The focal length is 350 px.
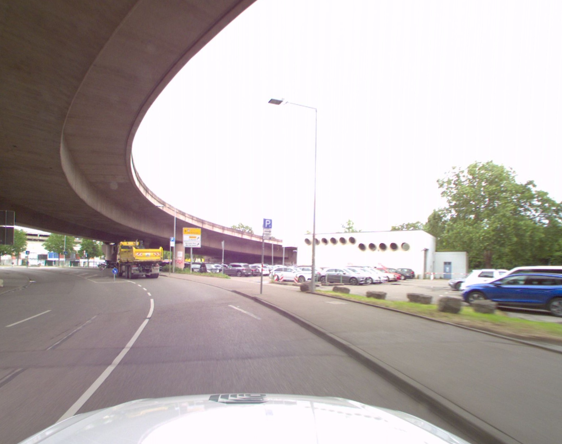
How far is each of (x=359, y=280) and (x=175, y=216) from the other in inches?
852

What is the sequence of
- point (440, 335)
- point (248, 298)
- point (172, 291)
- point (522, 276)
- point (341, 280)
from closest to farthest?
point (440, 335)
point (248, 298)
point (522, 276)
point (172, 291)
point (341, 280)

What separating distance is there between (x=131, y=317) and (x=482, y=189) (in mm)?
57330

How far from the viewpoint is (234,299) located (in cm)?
1371

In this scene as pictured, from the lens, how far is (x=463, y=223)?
58838 millimetres

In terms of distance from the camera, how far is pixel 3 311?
10418mm

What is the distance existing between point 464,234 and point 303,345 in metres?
55.9

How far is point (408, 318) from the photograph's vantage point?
868 cm

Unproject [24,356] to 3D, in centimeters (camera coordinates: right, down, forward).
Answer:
(-437, 223, 518)

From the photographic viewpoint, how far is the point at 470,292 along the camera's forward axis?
16.6 metres

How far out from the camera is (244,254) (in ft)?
251

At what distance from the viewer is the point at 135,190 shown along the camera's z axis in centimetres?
3275

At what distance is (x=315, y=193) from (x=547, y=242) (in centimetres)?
5269

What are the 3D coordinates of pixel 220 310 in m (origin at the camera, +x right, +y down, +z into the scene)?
(-1.97, 2.76, 10.65)

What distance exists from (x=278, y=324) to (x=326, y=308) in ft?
7.77

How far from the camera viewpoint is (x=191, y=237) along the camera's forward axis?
36.9 m

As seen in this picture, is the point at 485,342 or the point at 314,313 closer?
the point at 485,342

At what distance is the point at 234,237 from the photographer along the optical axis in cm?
6351

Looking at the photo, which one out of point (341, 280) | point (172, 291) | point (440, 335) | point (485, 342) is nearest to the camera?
point (485, 342)

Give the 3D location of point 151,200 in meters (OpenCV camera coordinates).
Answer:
(-14.40, -2.28, 37.18)

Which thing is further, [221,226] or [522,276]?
[221,226]

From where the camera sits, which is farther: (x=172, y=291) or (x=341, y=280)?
(x=341, y=280)

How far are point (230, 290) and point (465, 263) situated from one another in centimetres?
5214
